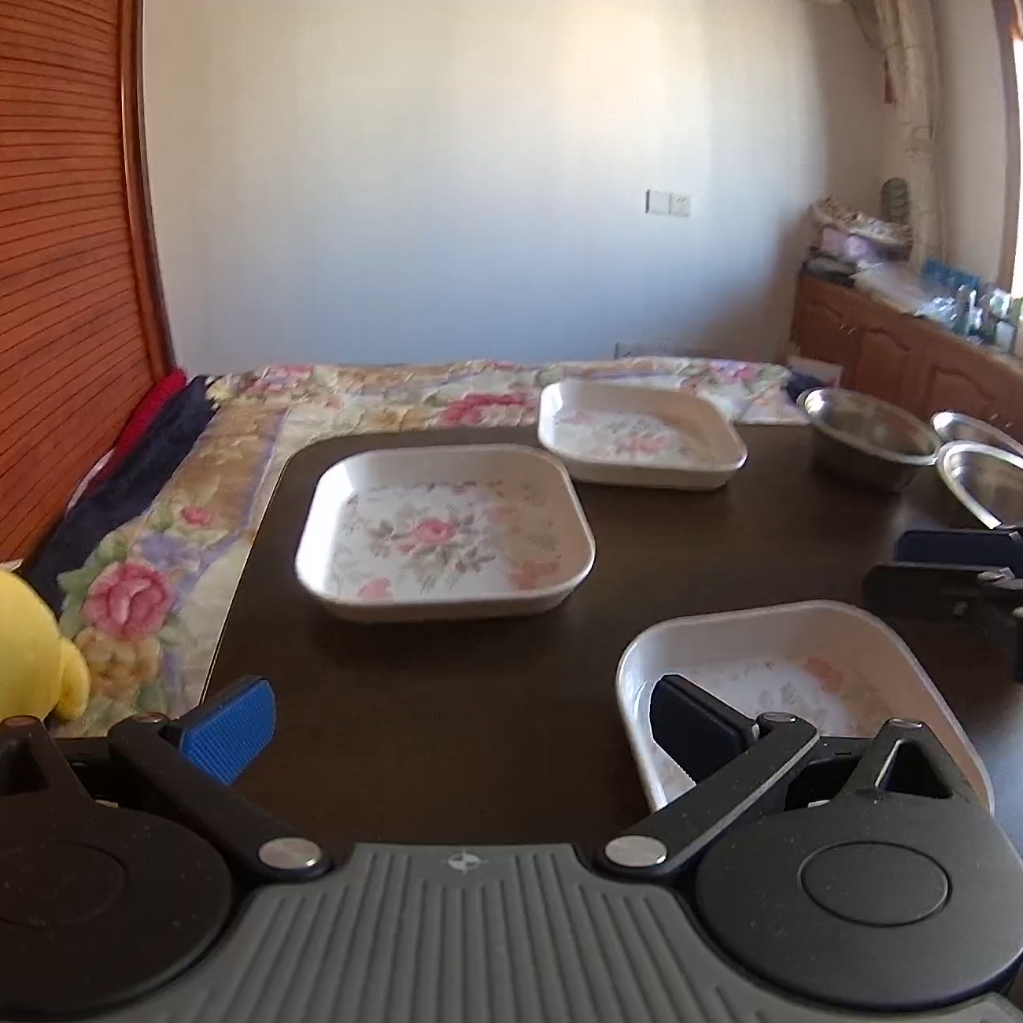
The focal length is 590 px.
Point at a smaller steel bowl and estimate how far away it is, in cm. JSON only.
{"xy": [953, 427], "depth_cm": 40.7}
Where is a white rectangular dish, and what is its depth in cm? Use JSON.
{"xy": [411, 534], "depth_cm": 33.2}
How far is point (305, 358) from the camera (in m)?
1.977
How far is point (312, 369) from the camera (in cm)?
132.9
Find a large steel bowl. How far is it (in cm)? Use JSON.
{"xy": [865, 427], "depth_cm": 41.6}
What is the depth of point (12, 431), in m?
0.618
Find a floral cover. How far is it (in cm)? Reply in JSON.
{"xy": [148, 602], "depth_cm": 61.4}
